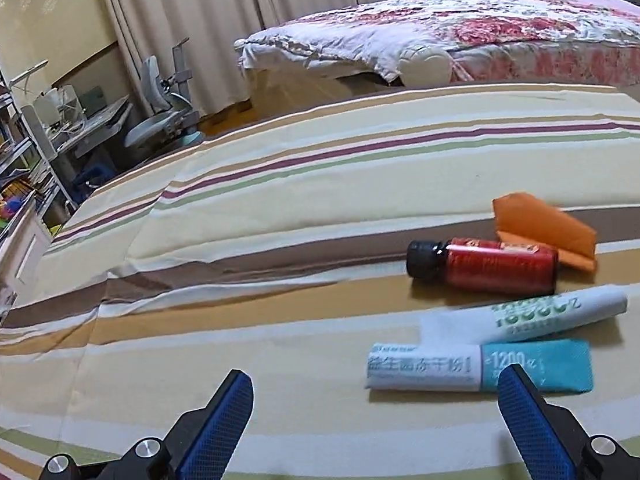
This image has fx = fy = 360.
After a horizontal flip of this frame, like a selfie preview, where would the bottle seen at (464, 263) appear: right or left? left
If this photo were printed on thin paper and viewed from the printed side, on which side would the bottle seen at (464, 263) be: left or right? right
